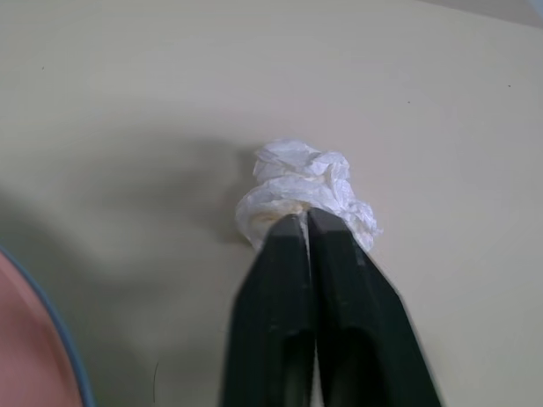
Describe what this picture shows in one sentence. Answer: A dark gripper reaches toward a crumpled white tissue on a pale surface, with part of a round pink object with a blue rim at the lower left.
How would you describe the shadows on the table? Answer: Soft and blurry
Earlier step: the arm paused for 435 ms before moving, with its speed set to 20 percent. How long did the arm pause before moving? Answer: The arm paused for 435 ms.
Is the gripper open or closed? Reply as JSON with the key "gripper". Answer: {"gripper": "closed"}
Tell me if the point at column 382, row 251 is farther away than the point at column 143, row 373. Reply YES or NO. Answer: YES
